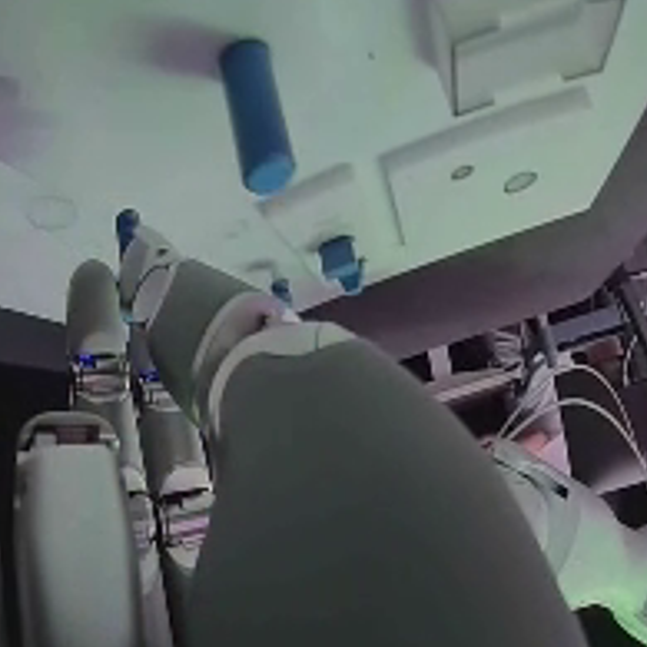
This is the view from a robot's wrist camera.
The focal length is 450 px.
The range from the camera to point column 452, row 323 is 60 centimeters.
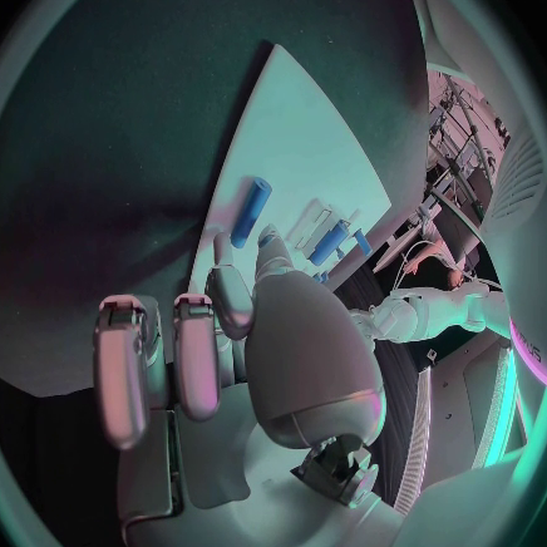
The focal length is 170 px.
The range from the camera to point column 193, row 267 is 15 centimeters.
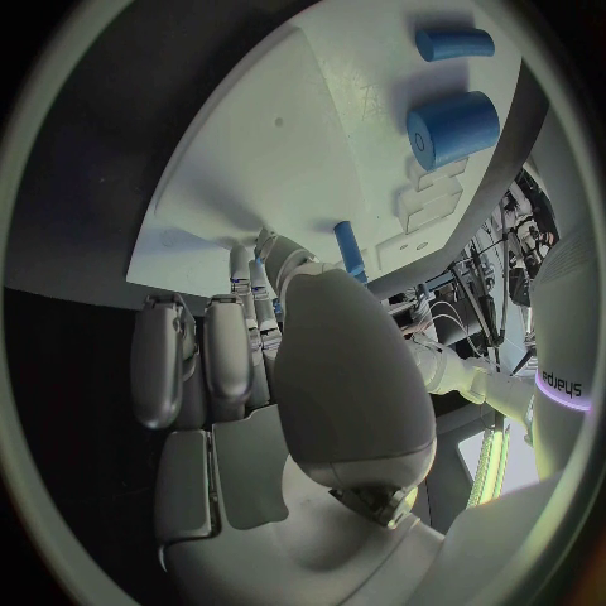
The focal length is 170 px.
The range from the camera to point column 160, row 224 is 11 centimeters.
